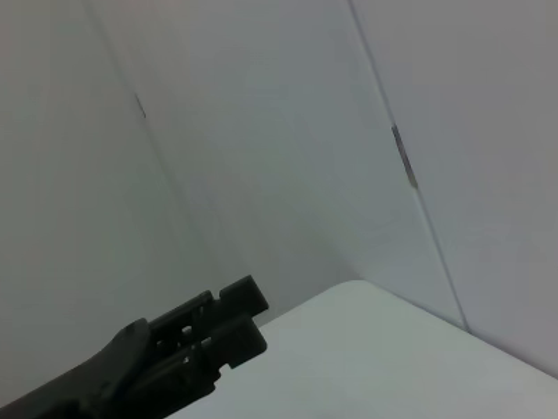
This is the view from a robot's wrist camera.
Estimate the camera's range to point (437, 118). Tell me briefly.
About 57.6cm from the camera.

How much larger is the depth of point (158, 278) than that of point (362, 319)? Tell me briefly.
Something like 35.6cm.

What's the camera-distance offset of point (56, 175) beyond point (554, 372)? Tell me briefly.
Around 45.7cm deeper.

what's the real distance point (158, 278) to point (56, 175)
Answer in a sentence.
It comes to 20.3cm.

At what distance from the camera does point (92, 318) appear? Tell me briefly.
Depth: 111.9cm.

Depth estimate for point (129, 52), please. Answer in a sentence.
Point (129, 52) sits about 106.8cm away.

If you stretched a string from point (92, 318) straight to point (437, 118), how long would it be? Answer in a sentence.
My estimate is 68.2cm.

